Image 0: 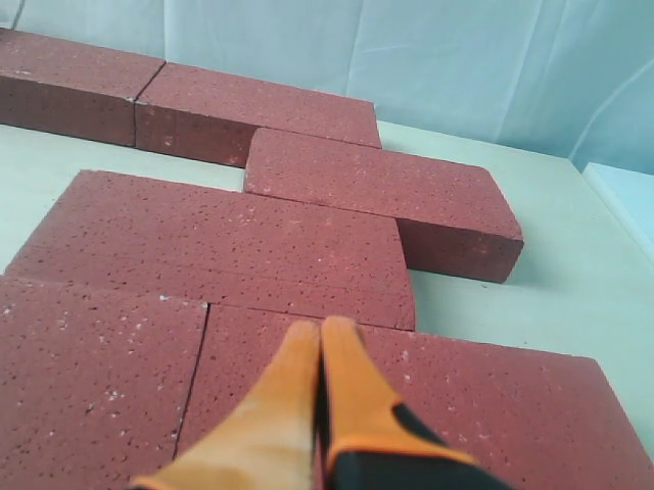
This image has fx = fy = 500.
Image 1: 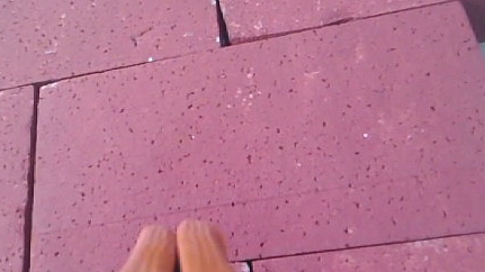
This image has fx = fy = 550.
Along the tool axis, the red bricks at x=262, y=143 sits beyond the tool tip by 16.1 centimeters.
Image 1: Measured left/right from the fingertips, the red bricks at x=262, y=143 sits 4.4 centimeters right.
